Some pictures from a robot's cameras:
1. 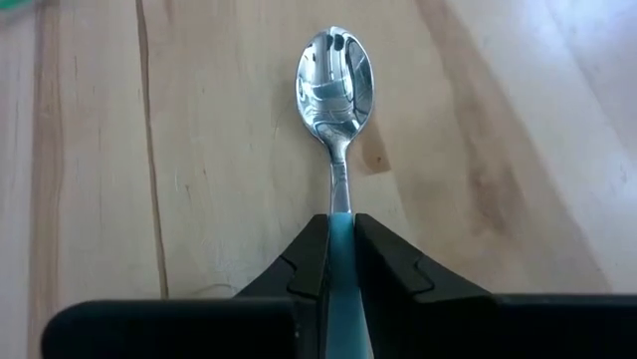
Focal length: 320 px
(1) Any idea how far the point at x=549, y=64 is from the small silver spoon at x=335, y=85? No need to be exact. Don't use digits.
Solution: Nine centimetres
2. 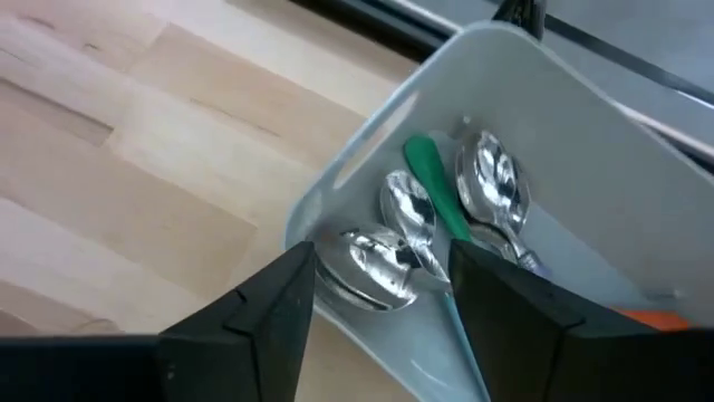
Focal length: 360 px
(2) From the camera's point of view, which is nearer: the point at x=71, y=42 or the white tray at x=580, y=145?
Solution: The white tray at x=580, y=145
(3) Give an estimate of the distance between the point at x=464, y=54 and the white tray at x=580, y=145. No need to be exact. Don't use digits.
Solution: Seven centimetres
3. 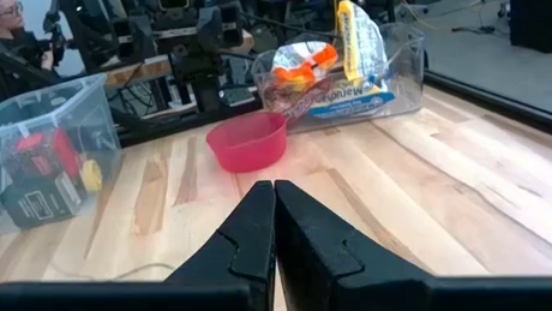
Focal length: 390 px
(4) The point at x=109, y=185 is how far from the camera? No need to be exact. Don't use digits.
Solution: Fifty-nine centimetres
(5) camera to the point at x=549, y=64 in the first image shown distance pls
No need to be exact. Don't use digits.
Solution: Fourteen centimetres
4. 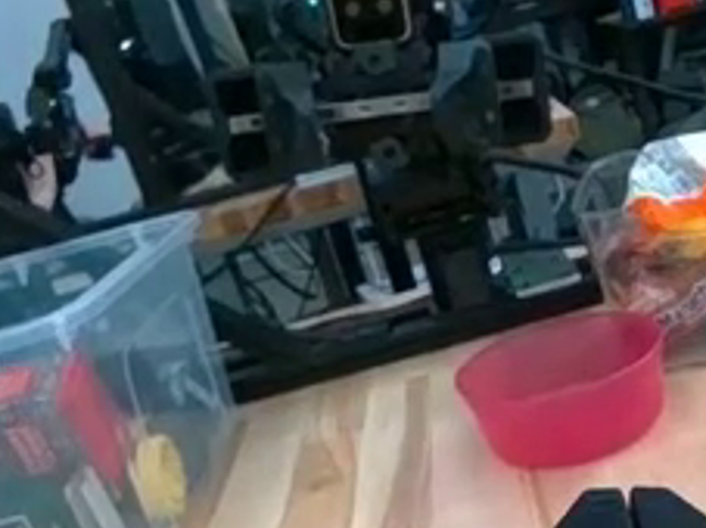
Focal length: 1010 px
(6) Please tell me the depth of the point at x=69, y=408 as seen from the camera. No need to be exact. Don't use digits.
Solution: Fifty-three centimetres
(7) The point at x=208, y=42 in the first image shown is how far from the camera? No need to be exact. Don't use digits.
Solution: Fourteen centimetres
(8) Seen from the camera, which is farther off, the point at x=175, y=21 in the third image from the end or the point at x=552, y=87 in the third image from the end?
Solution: The point at x=175, y=21 in the third image from the end
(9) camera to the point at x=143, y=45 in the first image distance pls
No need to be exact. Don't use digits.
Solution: Fourteen centimetres
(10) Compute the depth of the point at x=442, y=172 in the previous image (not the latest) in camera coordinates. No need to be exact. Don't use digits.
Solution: Forty-four centimetres
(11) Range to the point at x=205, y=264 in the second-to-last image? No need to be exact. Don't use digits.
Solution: Six centimetres
